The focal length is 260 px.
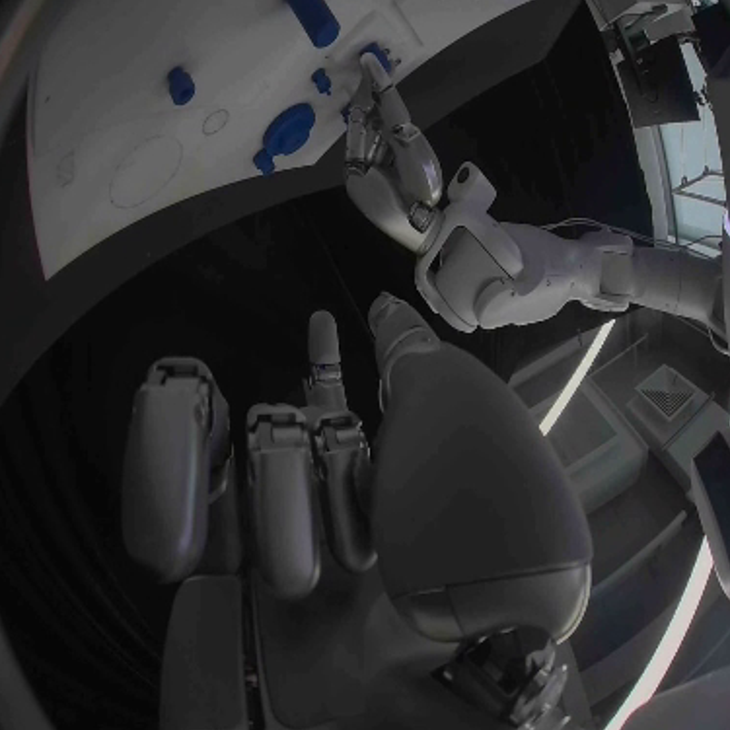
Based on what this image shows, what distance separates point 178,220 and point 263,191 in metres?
0.160

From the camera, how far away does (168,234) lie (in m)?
0.256

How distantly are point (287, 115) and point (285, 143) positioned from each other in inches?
1.11

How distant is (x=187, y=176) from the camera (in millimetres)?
192

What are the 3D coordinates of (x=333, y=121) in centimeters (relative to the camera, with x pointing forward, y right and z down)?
(29.9, -4.6, -26.3)

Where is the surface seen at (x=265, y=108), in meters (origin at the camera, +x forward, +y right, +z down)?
(0.188, -0.092, -0.186)

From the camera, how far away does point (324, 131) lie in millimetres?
309

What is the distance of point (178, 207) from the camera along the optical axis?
23.1cm

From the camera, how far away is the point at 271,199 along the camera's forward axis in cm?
42.3

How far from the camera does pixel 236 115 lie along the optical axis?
0.170 metres

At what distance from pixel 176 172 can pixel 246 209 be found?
8.58 inches

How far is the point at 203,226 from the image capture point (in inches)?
12.41

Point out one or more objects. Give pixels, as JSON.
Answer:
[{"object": "task board", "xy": [141, 90]}]

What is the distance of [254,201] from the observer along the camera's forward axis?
1.240 ft
